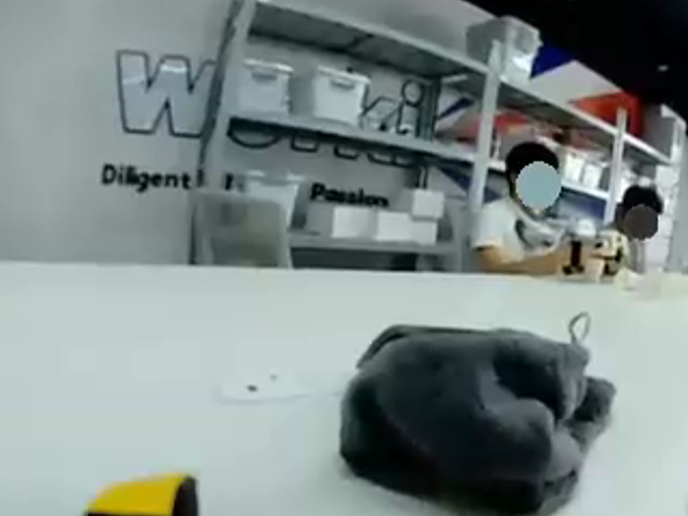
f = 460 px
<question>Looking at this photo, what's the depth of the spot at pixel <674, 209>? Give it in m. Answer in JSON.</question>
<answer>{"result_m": 4.49}</answer>
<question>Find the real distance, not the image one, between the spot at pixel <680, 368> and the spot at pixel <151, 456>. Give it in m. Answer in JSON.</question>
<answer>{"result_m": 0.65}</answer>
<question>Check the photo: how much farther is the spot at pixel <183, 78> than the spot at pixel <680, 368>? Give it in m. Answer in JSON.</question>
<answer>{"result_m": 1.83}</answer>
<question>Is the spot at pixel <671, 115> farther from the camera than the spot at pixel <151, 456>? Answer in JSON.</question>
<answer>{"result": true}</answer>
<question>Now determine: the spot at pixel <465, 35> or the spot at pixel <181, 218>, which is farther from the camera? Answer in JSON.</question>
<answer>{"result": "spot at pixel <465, 35>"}</answer>
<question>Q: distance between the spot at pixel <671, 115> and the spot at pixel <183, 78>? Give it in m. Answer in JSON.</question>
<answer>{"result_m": 5.09}</answer>
